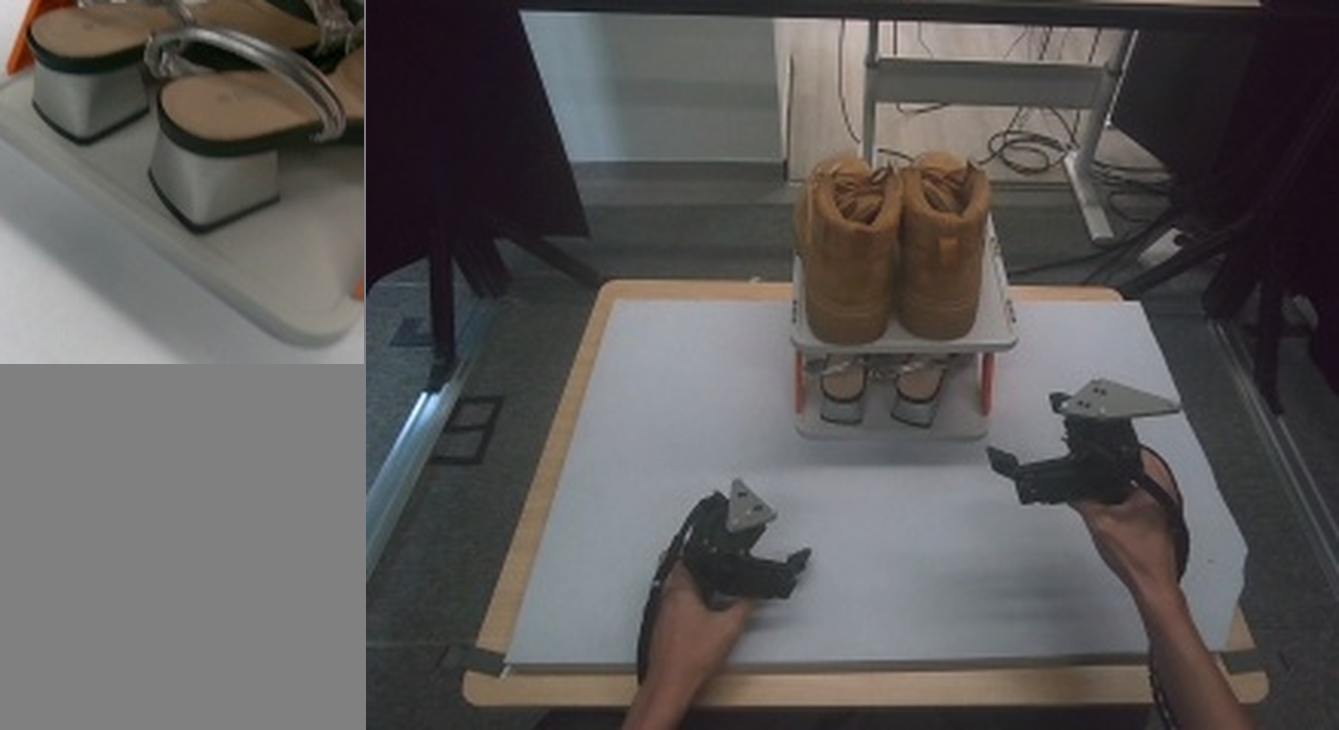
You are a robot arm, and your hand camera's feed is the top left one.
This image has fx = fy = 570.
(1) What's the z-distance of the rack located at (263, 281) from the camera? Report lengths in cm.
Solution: Roughly 24.4 centimetres.
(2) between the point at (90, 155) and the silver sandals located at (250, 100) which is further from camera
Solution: The point at (90, 155).
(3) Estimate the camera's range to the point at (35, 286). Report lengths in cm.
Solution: Roughly 25.0 centimetres.
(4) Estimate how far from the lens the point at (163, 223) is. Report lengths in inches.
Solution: Roughly 10.4 inches.
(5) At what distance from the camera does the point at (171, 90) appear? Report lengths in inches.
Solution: Roughly 10.0 inches.
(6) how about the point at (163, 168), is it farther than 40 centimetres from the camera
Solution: No.
